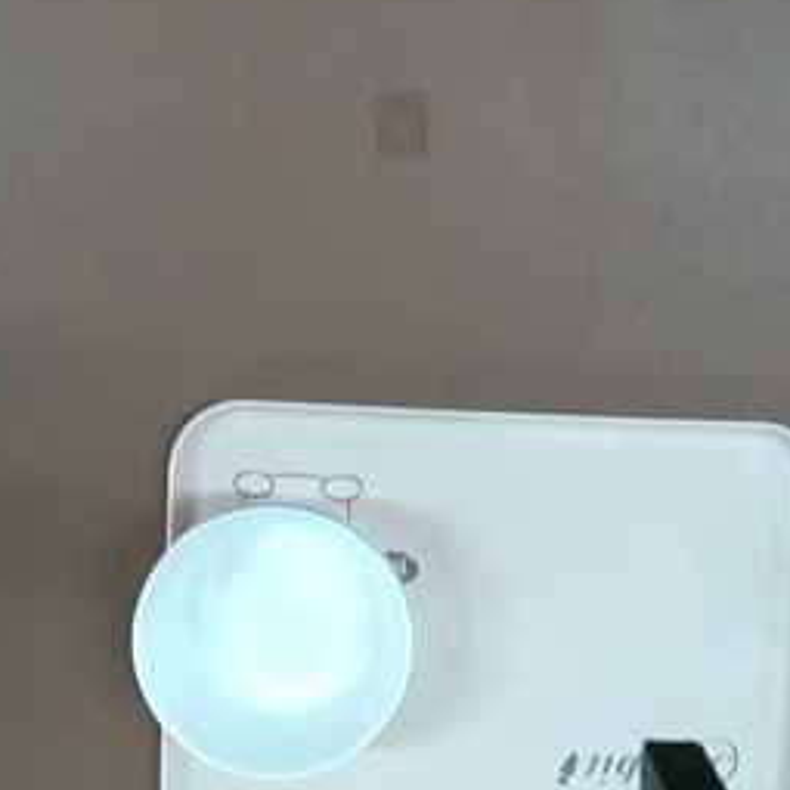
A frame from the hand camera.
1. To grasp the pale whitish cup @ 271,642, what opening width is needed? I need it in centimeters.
11.8 cm
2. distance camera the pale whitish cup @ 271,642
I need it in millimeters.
551 mm
